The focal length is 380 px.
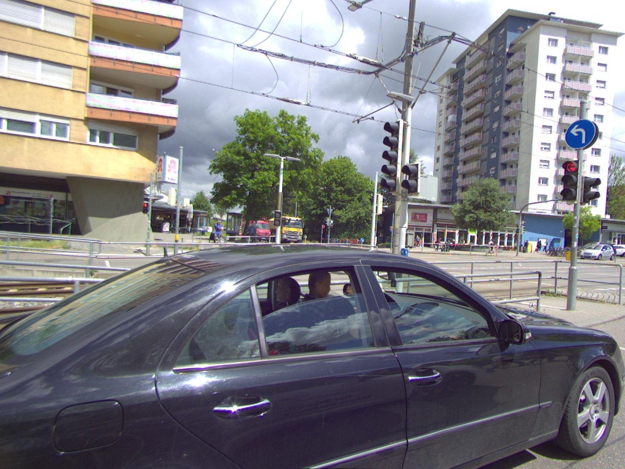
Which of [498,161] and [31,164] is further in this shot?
[498,161]

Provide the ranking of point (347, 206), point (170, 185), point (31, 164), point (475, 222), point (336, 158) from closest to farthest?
point (170, 185) → point (31, 164) → point (475, 222) → point (347, 206) → point (336, 158)

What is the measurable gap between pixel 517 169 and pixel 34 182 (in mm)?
66210

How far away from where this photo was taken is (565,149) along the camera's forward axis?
7832 mm

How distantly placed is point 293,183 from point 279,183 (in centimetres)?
304

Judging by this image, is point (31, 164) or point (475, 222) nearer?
point (31, 164)

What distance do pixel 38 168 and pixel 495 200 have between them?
4560cm

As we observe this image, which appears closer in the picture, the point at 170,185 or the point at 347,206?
the point at 170,185

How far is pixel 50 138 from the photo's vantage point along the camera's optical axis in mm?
21977

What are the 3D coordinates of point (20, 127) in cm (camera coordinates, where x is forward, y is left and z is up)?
(2179, 1570, 553)

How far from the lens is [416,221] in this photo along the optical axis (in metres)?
58.1

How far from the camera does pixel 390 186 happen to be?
24.4 ft

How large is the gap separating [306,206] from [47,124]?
47.8 m

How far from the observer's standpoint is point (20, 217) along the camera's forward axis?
2475 centimetres

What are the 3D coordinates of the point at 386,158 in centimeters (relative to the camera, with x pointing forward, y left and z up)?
(751, -147, 143)

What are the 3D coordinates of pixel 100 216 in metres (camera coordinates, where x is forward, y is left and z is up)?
(24.12, 12.76, 1.03)

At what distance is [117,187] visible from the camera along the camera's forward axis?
80.3ft

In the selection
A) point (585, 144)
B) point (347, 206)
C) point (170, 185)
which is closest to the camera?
point (585, 144)

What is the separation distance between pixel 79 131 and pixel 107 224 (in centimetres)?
527

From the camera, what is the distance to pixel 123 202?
24583 millimetres

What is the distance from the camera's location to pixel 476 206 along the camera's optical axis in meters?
47.1

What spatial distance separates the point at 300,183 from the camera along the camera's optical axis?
34.3 m

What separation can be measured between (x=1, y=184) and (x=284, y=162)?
17588 millimetres
